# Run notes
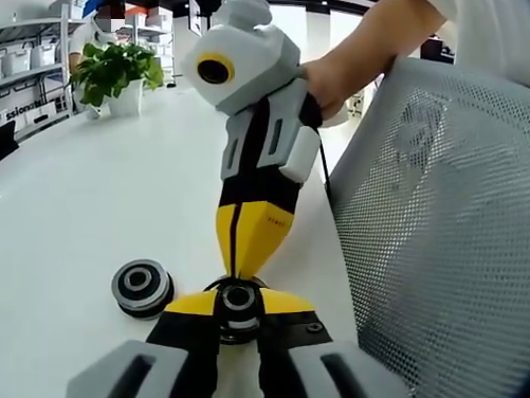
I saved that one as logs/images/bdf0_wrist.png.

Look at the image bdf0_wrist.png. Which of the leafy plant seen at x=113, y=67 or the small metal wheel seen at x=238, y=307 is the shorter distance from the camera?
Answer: the small metal wheel
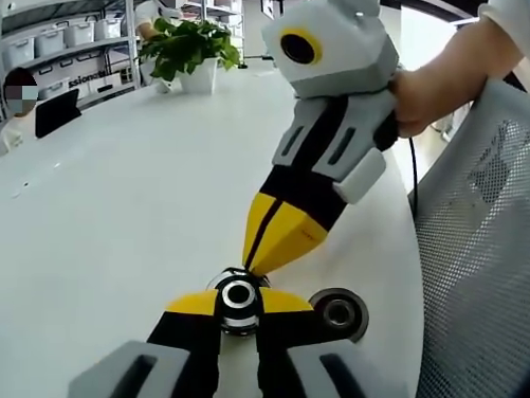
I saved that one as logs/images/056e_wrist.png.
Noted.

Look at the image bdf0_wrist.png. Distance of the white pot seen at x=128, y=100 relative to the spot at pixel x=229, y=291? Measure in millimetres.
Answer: 782 millimetres
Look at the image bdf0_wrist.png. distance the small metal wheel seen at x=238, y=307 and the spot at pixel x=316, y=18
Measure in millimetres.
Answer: 6086 millimetres
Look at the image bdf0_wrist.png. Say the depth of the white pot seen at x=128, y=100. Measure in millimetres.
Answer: 622 millimetres
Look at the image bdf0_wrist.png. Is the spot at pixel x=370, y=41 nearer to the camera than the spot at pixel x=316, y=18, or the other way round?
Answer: the spot at pixel x=370, y=41
